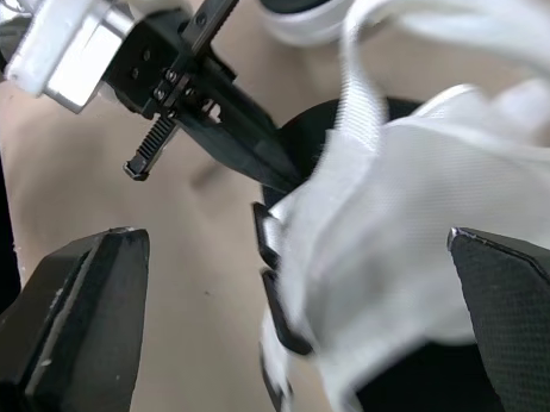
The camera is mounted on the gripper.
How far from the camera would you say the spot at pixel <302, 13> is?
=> 24.6cm
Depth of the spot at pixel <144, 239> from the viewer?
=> 10.1cm
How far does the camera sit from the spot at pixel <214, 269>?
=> 23.9cm
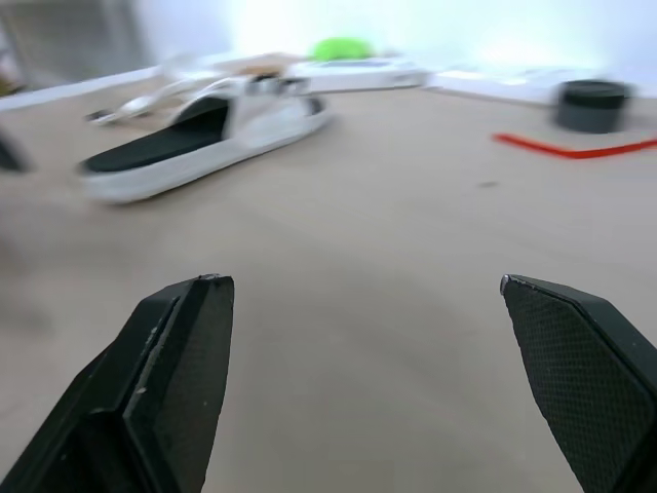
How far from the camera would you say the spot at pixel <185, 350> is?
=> 6.6cm
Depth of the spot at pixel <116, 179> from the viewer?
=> 28.5cm
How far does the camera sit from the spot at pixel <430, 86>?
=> 55.1cm
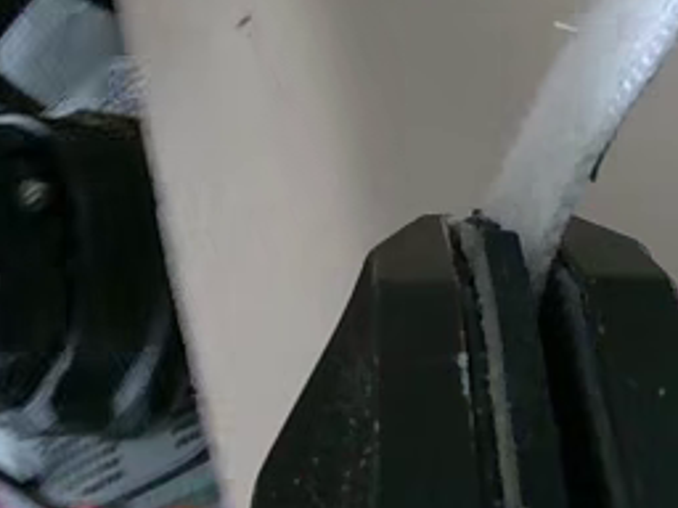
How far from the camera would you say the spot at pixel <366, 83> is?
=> 15.1cm
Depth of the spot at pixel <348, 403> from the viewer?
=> 6.7cm
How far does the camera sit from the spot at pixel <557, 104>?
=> 7.9cm
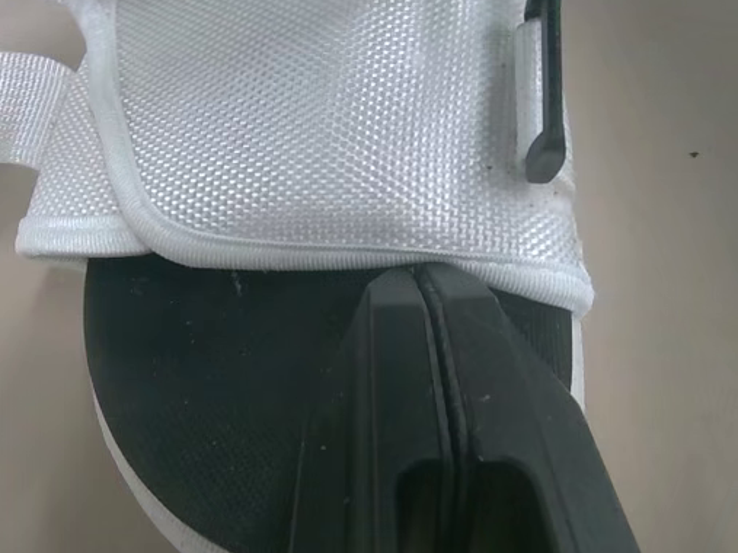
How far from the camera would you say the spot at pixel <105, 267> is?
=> 12.0cm
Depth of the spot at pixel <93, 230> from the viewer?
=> 11.6cm
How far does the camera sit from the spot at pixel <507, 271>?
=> 9.4cm
